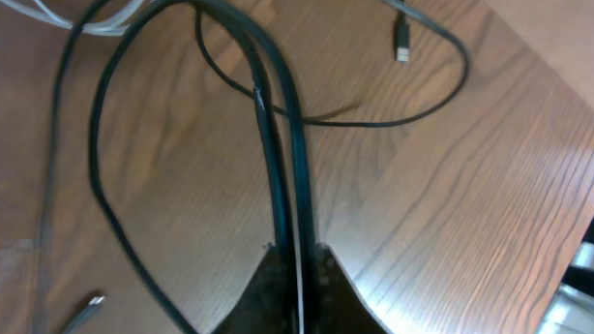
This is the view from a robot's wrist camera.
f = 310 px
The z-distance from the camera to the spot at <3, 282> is 24.6cm.
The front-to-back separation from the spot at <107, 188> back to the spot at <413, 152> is 6.8cm.
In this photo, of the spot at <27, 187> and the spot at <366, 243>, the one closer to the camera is the spot at <27, 187>.
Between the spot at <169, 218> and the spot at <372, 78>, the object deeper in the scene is the spot at <372, 78>.
